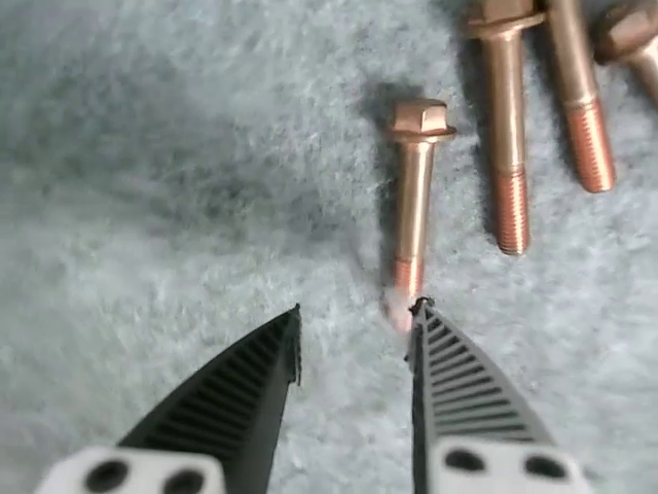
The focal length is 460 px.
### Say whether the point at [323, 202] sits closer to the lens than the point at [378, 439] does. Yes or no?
yes

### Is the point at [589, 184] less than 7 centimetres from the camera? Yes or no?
no

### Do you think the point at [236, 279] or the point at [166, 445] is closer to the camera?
the point at [166, 445]

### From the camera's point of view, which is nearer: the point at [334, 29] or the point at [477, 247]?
the point at [334, 29]

